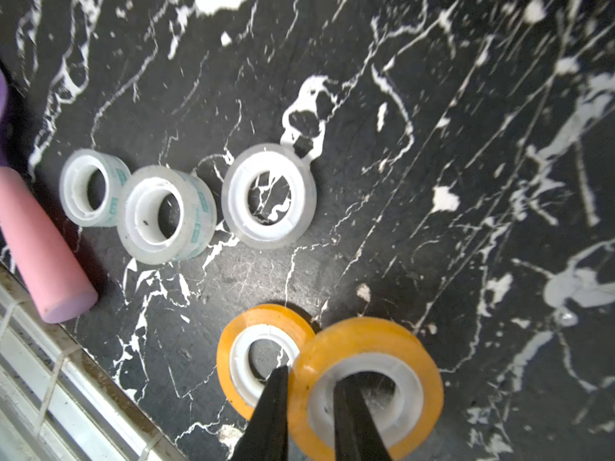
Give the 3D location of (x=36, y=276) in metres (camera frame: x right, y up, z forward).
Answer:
(-0.150, -0.024, 0.144)

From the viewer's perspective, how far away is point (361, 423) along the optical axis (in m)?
0.067

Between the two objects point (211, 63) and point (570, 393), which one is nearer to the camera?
point (570, 393)

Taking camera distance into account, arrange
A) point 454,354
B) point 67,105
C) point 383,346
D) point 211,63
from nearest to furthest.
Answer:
point 383,346 < point 454,354 < point 211,63 < point 67,105

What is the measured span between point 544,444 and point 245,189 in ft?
0.529

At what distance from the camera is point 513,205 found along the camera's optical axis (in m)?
0.102

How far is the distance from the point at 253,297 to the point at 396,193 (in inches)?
3.32

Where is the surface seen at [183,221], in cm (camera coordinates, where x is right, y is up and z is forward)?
(-5.9, 0.4, 12.4)

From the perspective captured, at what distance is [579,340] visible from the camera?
0.097 meters

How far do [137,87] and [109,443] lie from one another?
203 millimetres

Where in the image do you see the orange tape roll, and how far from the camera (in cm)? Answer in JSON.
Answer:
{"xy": [391, 339], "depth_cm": 8.5}

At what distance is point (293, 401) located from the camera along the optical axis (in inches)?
3.24

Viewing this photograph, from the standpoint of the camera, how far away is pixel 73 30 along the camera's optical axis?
0.166 metres

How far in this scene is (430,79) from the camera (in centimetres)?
11.0

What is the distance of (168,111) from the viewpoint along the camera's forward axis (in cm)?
14.7

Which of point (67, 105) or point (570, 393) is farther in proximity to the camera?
point (67, 105)

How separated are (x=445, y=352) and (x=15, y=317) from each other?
0.274m

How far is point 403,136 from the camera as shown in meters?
0.113
